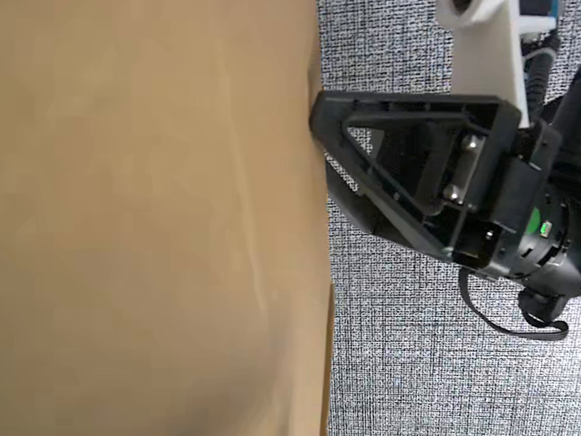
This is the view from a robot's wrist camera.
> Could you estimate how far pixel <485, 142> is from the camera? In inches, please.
6.6 in.
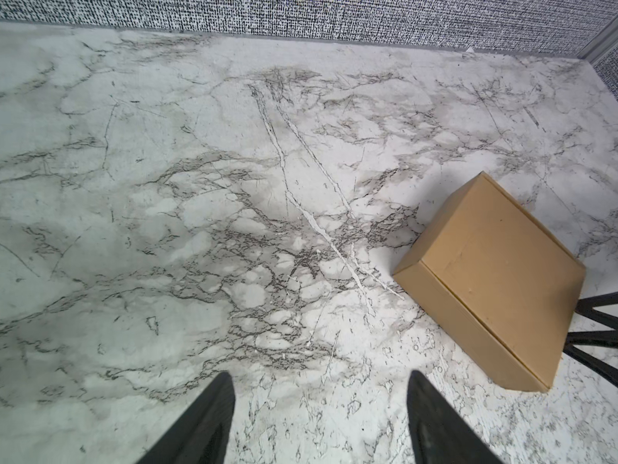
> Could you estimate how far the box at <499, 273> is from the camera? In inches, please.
9.4 in.
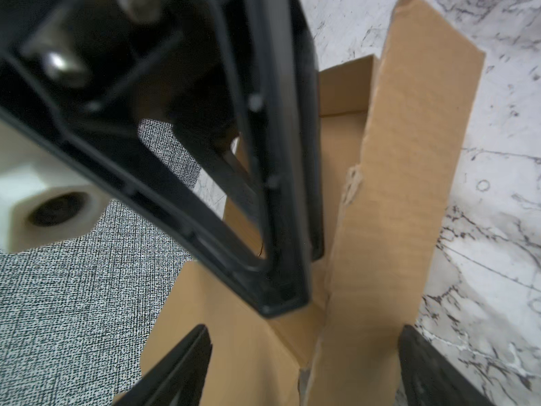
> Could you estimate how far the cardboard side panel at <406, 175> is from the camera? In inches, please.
3.0 in.
